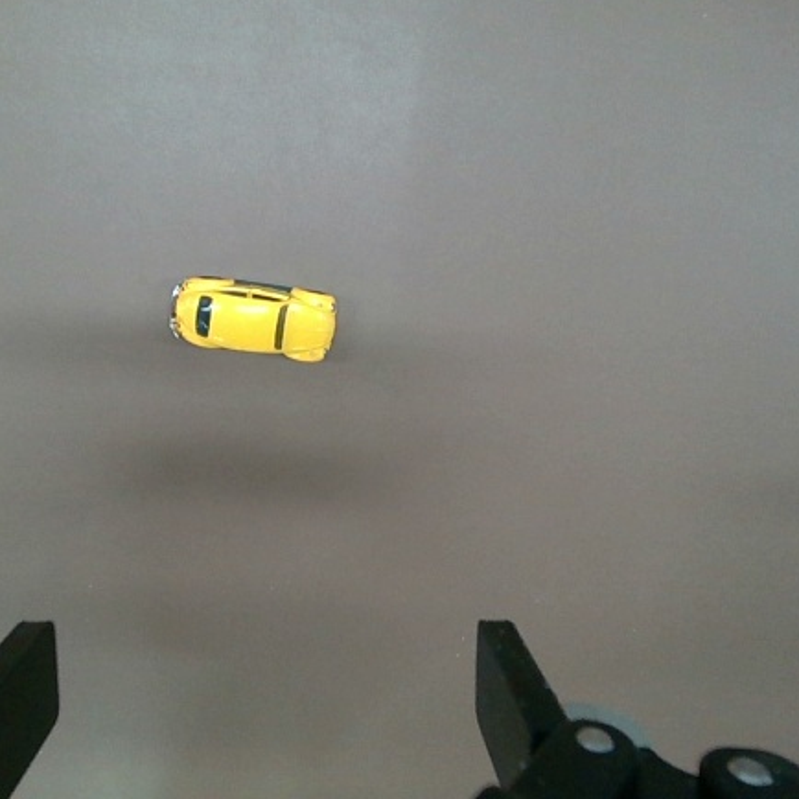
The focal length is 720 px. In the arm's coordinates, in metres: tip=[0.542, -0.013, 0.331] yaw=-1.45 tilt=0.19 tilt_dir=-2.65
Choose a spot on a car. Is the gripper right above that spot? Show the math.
Car: pixel (251, 319)
Spot straight below the gripper: (265, 338)
Offset right in the picture ≈ -0.009 m
Offset up in the picture ≈ 0.012 m
Picture right, in the arm's axes = (cos(yaw), sin(yaw)) = (cos(-1.45), sin(-1.45)) = (0.121, -0.993)
Picture up, in the arm's axes = (-sin(yaw), cos(yaw)) = (0.993, 0.121)
Move = offset right × picture right + offset up × picture up = -0.009 × (0.121, -0.993) + 0.012 × (0.993, 0.121) = (0.011, 0.010) m
Target = tip + move = (0.542, -0.013) + (0.011, 0.010) = (0.553, -0.003) m
Distance to move = √(0.011² + 0.010²) = 0.015 m
Lined up (within 0.02 m)? 0.015 < 0.02, so yes
